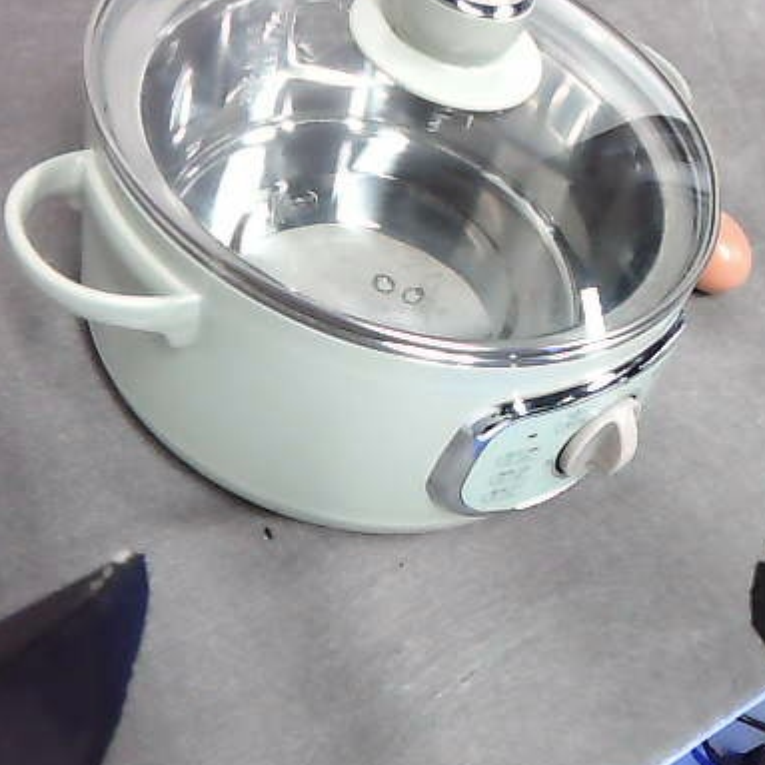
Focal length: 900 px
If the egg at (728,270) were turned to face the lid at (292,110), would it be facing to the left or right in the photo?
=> Left
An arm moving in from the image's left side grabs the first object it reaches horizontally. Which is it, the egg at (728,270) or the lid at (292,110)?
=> The lid
